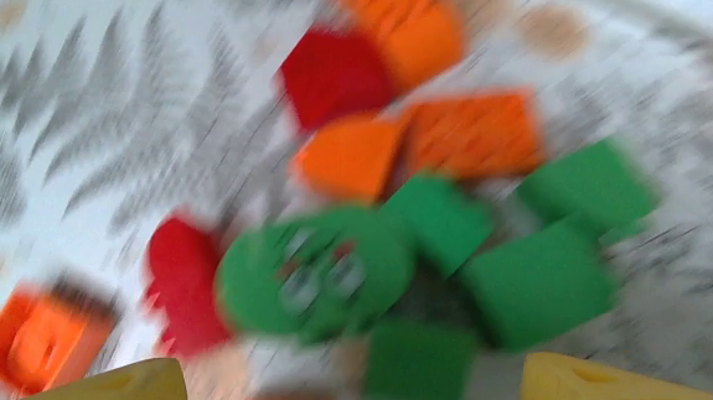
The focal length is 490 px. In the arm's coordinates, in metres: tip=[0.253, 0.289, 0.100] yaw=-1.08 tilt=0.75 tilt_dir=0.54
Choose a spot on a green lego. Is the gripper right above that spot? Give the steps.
Green lego: pixel (417, 362)
Where the gripper would land: (362, 366)
Gap right in the picture ~ 0.017 m
Gap up in the picture ~ 0.001 m
Picture right, in the arm's axes = (cos(yaw), sin(yaw)) = (cos(-1.08), sin(-1.08)) = (0.471, -0.882)
Picture up, in the arm's axes = (-sin(yaw), cos(yaw)) = (0.882, 0.471)
Move = gap right * picture right + gap up * picture up = 0.017 * (0.471, -0.882) + 0.001 * (0.882, 0.471) = (0.009, -0.015) m
Target = tip + move = (0.253, 0.289) + (0.009, -0.015) = (0.262, 0.274) m
Length of the move = sqrt(0.009**2 + (-0.015)**2) = 0.017 m
Lined up (within 0.02 m)? 0.017 < 0.02, so yes
